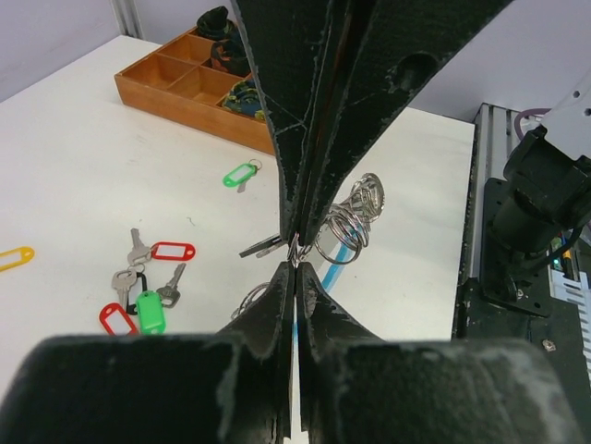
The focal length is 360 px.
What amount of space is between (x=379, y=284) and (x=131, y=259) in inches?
10.56

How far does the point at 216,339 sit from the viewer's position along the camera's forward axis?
3.4cm

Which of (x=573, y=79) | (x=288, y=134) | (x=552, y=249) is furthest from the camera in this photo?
(x=573, y=79)

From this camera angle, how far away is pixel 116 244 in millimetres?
398

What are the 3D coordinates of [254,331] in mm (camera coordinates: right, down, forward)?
(-10, 24, 79)

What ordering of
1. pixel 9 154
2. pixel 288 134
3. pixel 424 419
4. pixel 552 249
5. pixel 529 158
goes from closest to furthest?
1. pixel 424 419
2. pixel 288 134
3. pixel 529 158
4. pixel 552 249
5. pixel 9 154

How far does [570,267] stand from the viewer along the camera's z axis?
1.356ft

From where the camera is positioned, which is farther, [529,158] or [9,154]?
[9,154]

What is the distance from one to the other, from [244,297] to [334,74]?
0.319 metres

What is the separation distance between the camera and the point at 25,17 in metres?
0.575

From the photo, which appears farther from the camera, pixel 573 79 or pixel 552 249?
pixel 573 79

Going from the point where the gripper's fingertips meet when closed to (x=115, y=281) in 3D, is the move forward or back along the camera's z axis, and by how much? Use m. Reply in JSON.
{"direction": "forward", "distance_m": 0.217}

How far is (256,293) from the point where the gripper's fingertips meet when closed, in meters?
0.228

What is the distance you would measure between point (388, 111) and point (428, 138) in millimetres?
529

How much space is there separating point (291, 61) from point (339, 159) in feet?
0.094

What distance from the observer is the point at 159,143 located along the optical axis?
0.511 meters

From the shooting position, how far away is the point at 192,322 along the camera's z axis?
1.136 ft

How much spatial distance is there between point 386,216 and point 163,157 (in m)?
0.308

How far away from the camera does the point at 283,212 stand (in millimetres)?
113

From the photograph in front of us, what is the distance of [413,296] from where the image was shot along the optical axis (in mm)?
379

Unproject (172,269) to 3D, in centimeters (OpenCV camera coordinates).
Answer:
(-13.7, 5.1, 38.2)

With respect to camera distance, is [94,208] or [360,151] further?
[94,208]

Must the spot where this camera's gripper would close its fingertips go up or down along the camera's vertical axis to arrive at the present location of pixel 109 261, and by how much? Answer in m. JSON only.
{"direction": "down", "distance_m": 0.023}

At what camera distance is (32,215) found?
41.6 centimetres

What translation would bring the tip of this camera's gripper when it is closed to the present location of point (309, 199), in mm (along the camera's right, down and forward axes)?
(5, -26, -43)

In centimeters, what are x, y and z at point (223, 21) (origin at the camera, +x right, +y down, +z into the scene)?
(-13.4, -34.3, 61.5)

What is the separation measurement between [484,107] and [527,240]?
0.335 metres
